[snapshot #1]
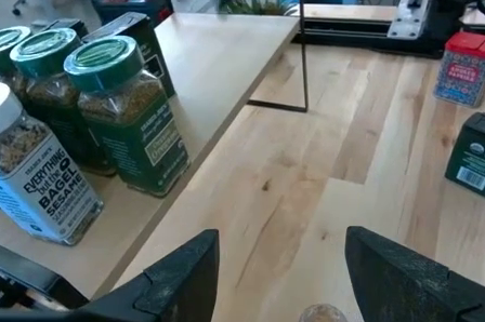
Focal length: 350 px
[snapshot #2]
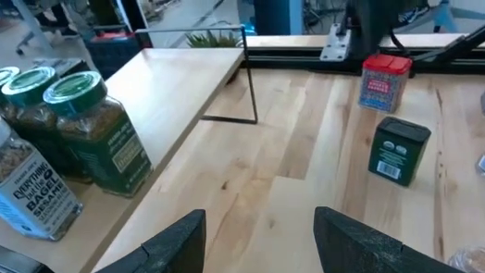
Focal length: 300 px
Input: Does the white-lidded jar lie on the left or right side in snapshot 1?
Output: Left.
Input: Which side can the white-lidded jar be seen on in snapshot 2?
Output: Left.
